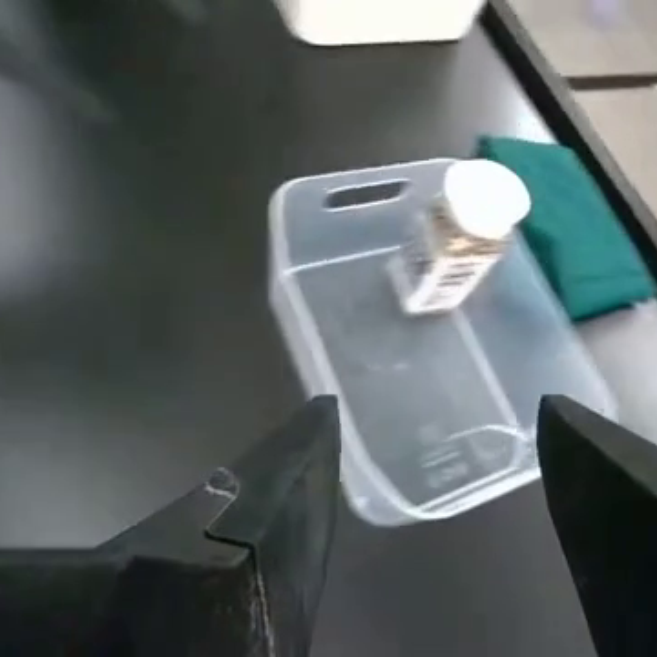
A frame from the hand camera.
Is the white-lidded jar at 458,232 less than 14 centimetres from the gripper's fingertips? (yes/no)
no
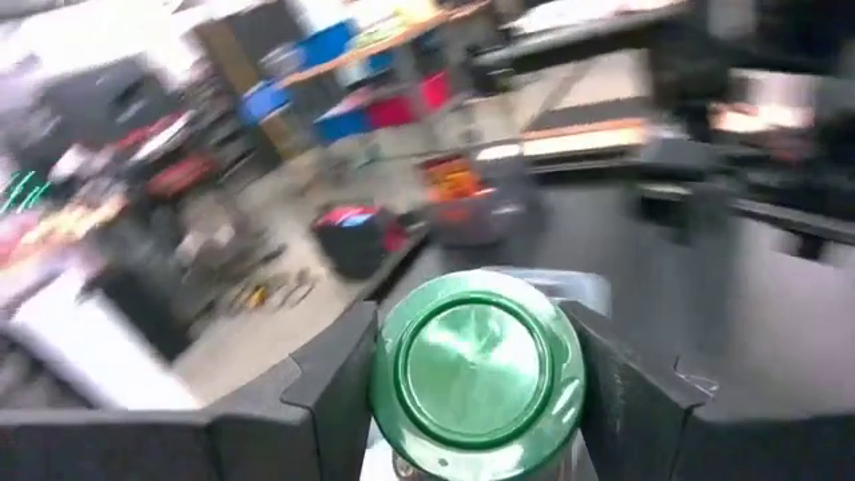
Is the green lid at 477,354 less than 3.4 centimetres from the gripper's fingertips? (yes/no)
yes
